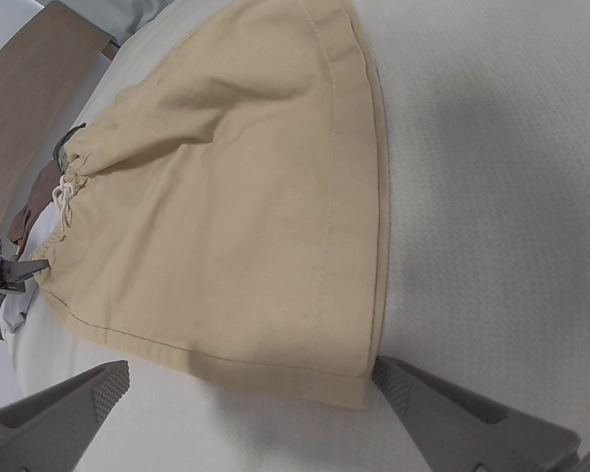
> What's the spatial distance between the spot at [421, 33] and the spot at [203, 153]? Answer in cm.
15.4 centimetres
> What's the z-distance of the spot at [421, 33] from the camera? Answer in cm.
11.5 centimetres
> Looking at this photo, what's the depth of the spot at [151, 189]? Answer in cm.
18.0 centimetres
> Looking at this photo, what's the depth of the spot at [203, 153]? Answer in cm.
17.3 centimetres
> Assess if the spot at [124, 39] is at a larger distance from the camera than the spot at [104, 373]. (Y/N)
Y
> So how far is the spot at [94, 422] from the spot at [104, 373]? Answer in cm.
1.7 centimetres
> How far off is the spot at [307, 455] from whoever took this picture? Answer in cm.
8.1 centimetres
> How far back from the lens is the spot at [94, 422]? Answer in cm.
5.5 centimetres
